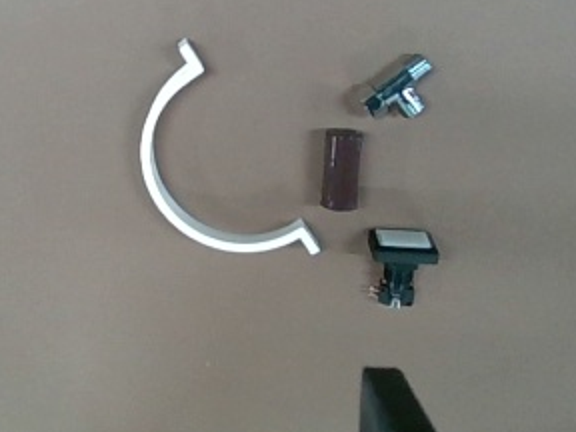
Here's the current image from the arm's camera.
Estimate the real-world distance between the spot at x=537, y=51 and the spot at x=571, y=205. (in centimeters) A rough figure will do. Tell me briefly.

distance from the spot at x=537, y=51 to the spot at x=571, y=205 is roughly 13 cm

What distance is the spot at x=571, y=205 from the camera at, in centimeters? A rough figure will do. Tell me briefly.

The camera is separated from the spot at x=571, y=205 by 66 cm.

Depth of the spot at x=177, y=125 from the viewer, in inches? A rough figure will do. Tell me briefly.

The depth of the spot at x=177, y=125 is 24 in.

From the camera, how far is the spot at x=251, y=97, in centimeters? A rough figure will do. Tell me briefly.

Relative to the camera, the spot at x=251, y=97 sits at a depth of 62 cm.

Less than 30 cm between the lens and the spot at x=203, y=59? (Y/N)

N

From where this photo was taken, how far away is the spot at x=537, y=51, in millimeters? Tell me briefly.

The range from the camera to the spot at x=537, y=51 is 621 mm.

